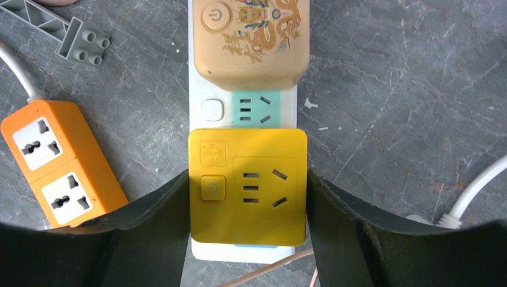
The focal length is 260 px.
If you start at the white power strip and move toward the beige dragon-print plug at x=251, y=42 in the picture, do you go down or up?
up
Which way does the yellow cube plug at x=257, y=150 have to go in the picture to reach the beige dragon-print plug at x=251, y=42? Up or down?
up
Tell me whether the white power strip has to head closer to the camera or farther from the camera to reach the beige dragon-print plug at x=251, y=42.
closer
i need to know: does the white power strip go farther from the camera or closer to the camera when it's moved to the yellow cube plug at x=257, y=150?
closer
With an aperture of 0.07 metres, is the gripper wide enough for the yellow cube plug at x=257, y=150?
yes
